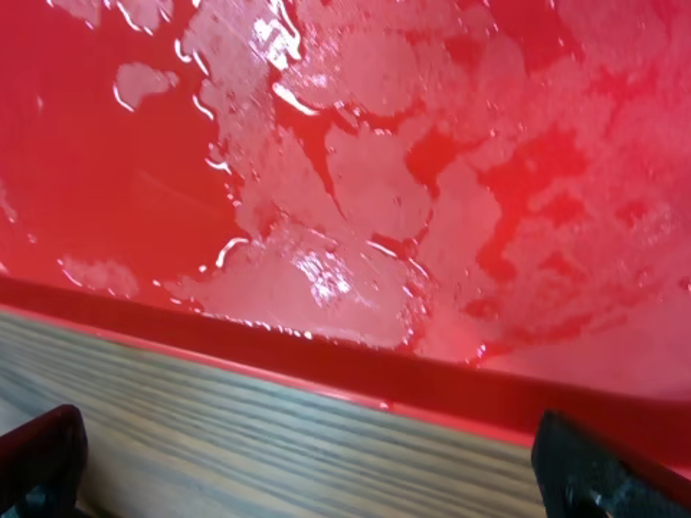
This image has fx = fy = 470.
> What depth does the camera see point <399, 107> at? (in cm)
13.7cm.
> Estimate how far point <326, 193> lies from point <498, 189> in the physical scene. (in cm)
5.4cm.
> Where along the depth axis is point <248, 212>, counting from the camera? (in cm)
17.3cm.
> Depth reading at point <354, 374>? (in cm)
17.4cm.
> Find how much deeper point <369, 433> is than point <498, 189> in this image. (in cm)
6.1cm.
